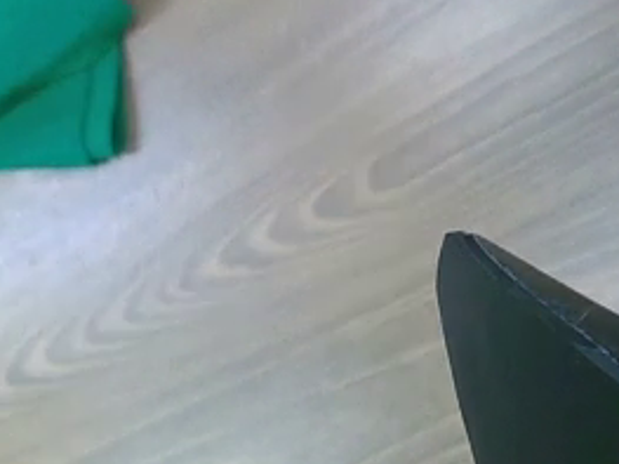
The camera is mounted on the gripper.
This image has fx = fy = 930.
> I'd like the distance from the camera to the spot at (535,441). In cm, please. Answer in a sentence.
From the viewpoint of this photo, the spot at (535,441) is 11.4 cm away.
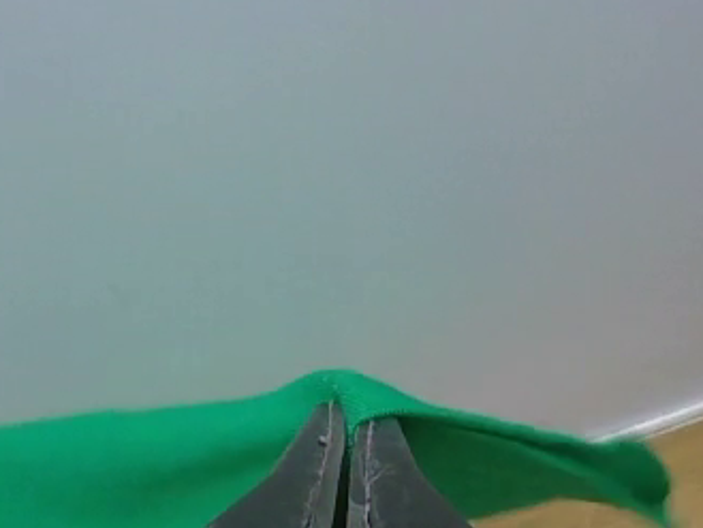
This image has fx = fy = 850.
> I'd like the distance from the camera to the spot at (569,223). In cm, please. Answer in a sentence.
From the viewpoint of this photo, the spot at (569,223) is 56.9 cm away.
